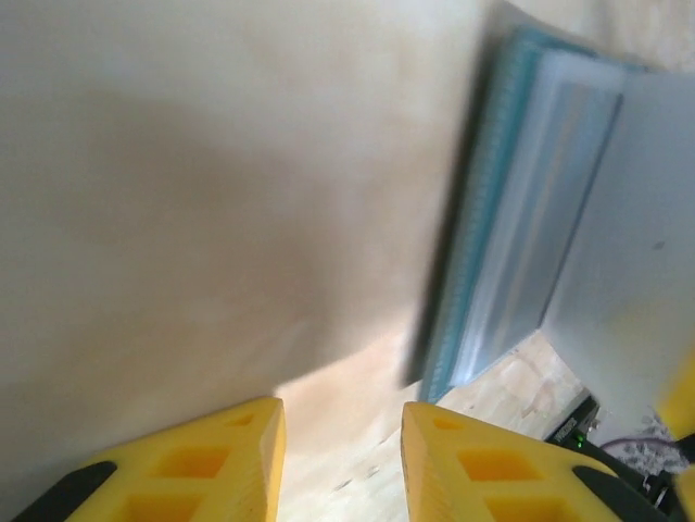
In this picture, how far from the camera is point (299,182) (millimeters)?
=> Approximately 75 mm.
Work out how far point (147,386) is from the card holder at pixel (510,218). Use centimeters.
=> Estimated: 9.3 cm.
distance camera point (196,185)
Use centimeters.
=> Looks like 6.2 cm.
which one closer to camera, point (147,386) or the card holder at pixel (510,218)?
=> I'd say point (147,386).
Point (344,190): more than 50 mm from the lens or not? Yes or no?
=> yes
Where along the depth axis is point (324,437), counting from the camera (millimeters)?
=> Roughly 114 mm from the viewpoint.
